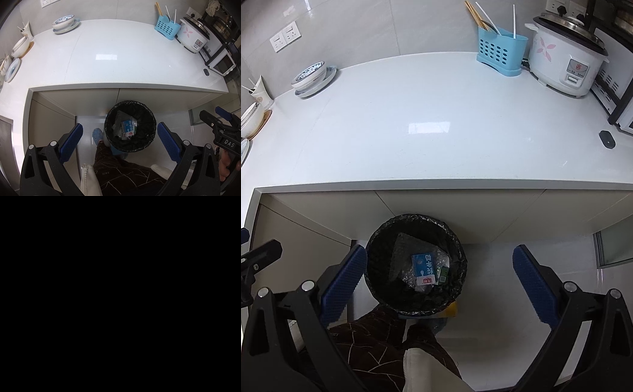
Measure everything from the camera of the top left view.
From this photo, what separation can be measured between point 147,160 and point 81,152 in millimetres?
819

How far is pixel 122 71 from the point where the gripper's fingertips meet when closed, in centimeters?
23.1

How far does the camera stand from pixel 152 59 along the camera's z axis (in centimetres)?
36.5

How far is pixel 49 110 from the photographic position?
472 mm

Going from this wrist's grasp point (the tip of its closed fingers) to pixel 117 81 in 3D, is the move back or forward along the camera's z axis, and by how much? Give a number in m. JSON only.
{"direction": "forward", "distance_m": 0.174}

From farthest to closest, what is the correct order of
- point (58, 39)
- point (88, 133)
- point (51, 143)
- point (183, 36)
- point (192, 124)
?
point (192, 124), point (88, 133), point (183, 36), point (58, 39), point (51, 143)

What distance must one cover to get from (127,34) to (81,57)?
27.9cm

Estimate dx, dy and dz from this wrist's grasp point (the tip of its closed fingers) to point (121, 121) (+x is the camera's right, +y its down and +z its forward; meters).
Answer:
(0.011, 0.112, 0.478)

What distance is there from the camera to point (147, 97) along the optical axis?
1.657 ft

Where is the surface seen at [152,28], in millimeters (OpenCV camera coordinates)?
(244, -519, 500)

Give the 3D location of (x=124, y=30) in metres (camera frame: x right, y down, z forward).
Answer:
(0.029, -0.398, 0.432)

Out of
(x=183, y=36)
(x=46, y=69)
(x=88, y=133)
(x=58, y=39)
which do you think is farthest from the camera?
(x=88, y=133)

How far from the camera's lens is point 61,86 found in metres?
0.290

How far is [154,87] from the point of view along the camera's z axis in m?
0.345

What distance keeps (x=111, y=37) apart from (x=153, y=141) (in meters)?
1.169

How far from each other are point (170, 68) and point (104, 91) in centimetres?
31.9

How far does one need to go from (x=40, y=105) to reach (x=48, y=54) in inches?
10.77

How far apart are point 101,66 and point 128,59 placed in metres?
0.113

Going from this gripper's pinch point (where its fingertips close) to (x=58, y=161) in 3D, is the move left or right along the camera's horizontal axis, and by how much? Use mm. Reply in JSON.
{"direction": "left", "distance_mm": 43}

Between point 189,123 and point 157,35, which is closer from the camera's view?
point 157,35

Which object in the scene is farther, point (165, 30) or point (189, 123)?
point (189, 123)

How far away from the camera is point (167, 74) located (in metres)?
0.344

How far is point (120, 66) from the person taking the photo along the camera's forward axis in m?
0.328

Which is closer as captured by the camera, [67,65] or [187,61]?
[67,65]

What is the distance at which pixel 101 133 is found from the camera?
39.31 inches

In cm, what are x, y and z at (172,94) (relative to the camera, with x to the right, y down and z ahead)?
(30.5, -2.8, 47.8)

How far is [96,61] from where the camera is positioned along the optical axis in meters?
0.327
